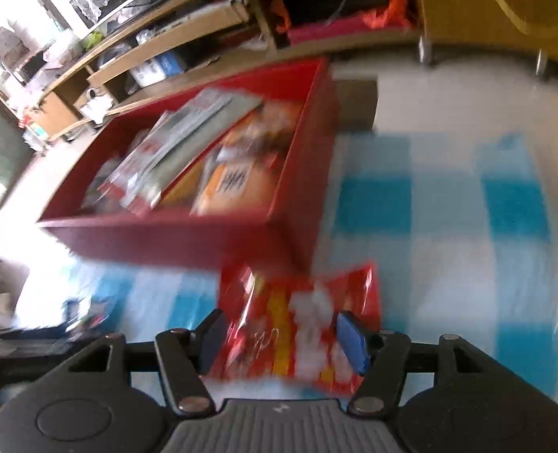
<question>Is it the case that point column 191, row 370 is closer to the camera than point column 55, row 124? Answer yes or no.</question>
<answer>yes</answer>
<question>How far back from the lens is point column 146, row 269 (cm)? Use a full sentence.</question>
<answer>Point column 146, row 269 is at a depth of 24.4 centimetres.</answer>
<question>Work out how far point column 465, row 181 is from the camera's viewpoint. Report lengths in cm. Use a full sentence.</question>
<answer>The depth of point column 465, row 181 is 19.0 centimetres.</answer>
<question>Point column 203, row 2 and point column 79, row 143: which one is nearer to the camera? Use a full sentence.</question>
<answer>Of point column 203, row 2 and point column 79, row 143, nearest the camera position is point column 203, row 2.</answer>
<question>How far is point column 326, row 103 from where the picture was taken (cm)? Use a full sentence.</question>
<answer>The scene depth at point column 326, row 103 is 23.0 centimetres.</answer>
